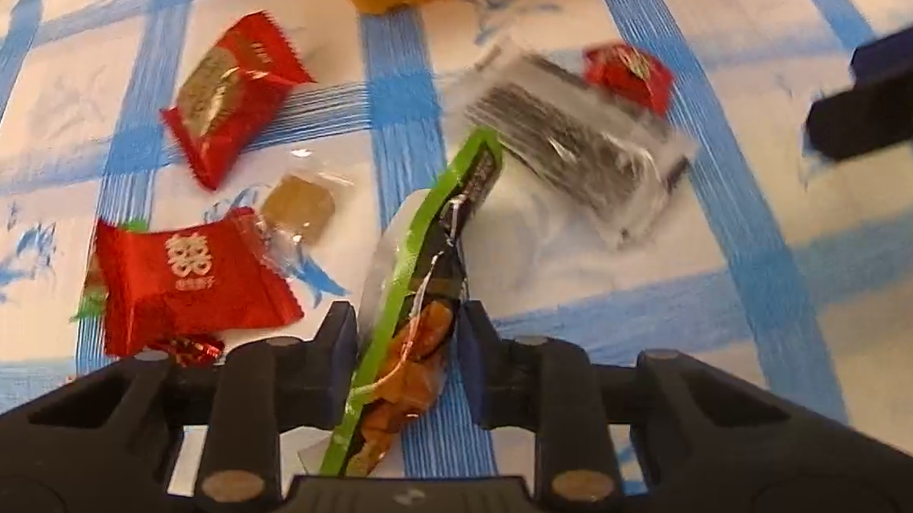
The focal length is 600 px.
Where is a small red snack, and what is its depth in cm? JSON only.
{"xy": [248, 72], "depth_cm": 21.5}
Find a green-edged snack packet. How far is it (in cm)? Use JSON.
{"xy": [409, 307], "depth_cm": 14.7}
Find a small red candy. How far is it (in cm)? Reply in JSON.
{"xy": [618, 68], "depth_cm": 22.0}
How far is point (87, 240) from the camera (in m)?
0.226
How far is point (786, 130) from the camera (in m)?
0.212
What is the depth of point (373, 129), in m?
0.238
